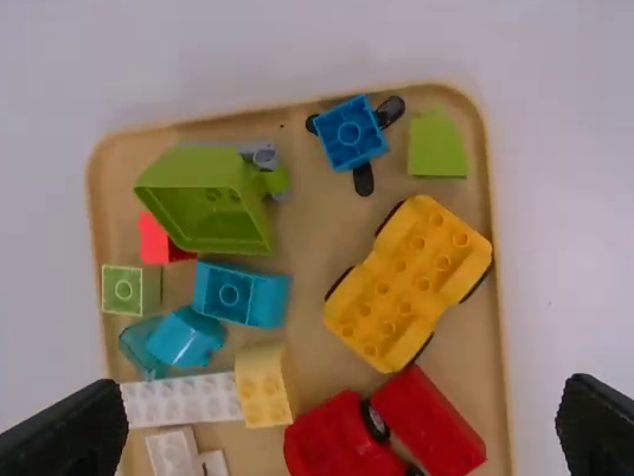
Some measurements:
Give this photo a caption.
Colourful toy building blocks lie scattered in a tan tray on a pale surface.
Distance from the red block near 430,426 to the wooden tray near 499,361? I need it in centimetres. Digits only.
5.5
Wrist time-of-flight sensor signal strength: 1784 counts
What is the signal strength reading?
The signal strength reading is 1784 counts.
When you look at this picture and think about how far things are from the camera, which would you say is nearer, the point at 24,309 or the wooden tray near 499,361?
wooden tray near 499,361
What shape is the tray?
The tray is rectangular with rounded corners.
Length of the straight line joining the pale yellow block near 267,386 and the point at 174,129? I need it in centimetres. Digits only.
18.1
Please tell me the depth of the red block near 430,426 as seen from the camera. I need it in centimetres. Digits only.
25.8
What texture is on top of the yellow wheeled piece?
Round raised studs
